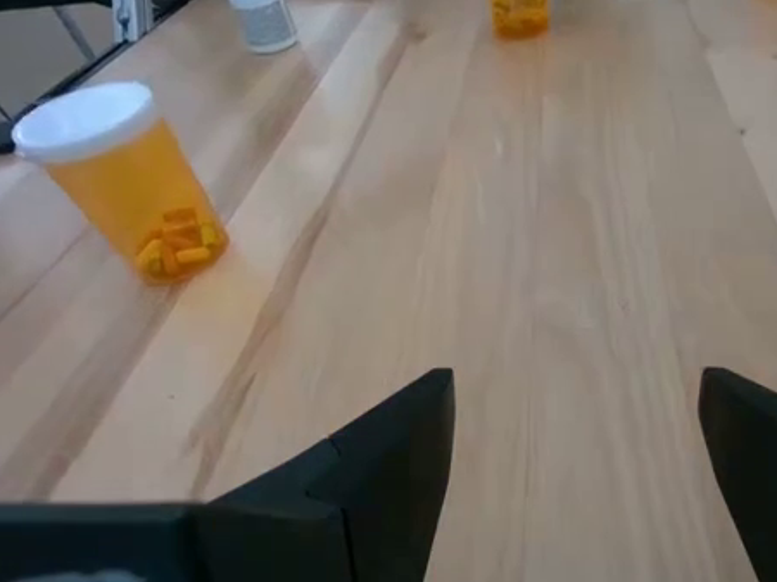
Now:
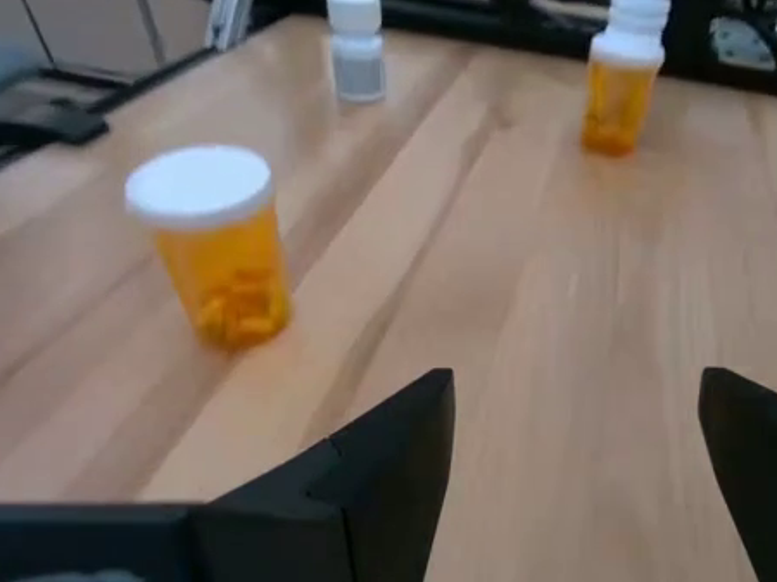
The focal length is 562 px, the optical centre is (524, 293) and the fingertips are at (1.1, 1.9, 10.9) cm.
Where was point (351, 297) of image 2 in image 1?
[282, 217]
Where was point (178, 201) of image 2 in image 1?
[62, 134]
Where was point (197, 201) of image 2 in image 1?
[80, 130]
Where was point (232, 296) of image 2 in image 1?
[165, 236]
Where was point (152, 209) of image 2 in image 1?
[39, 147]
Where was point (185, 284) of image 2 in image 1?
[105, 222]
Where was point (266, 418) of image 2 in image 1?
[214, 330]
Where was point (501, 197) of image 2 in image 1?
[420, 100]
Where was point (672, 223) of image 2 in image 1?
[593, 86]
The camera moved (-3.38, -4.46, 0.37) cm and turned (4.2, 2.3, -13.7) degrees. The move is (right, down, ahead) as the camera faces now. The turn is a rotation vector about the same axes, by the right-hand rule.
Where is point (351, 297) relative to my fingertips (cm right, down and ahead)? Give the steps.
Same point in image 1: (282, 217)
Lens distortion: small
Without the rotation = (282, 217) rotated by (-4.2, -2.3, 13.7) degrees = (278, 199)
Parallax in y = 199 − 297 = -98 px
Pixels from centre = 199 − 293 = -94 px
Depth = (focal length × move down − pixels from centre × move ahead) ÷ parallax = (562 × (-4.46) − (-94) × 0.37) ÷ (-98) = (-2506.52 − (-34.78)) ÷ (-98) = -2471.74 ÷ (-98) = 25.2 cm
Right of the camera = (x − centre x) × depth ÷ focal length = (351 − 524) × 25.2 ÷ 562 = -7.8 cm
Down from the camera = (y − centre y) × depth ÷ focal length = (297 − 293) × 25.2 ÷ 562 = 0.2 cm
Offset = (right, down, depth) − fingertips = (-7.8, 0.2, 25.2) − (1.1, 1.9, 10.9) = (-8.9, -1.7, 14.3) cm
Between the fingers? no
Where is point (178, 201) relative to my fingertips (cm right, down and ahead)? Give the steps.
Same point in image 1: (62, 134)
Lens distortion: small
Without the rotation = (62, 134) rotated by (-4.2, -2.3, 13.7) degrees = (83, 65)
Parallax in y = 65 − 201 = -136 px
Pixels from centre = 65 − 293 = -228 px
Depth = (focal length × move down − pixels from centre × move ahead) ÷ parallax = (562 × (-4.46) − (-228) × 0.37) ÷ (-136) = (-2506.52 − (-84.36)) ÷ (-136) = -2422.16 ÷ (-136) = 17.8 cm
Right of the camera = (x − centre x) × depth ÷ focal length = (178 − 524) × 17.8 ÷ 562 = -11.0 cm
Down from the camera = (y − centre y) × depth ÷ focal length = (201 − 293) × 17.8 ÷ 562 = -2.9 cm
Offset = (right, down, depth) − fingertips = (-11.0, -2.9, 17.8) − (1.1, 1.9, 10.9) = (-12.1, -4.8, 6.9) cm
Between the fingers? no
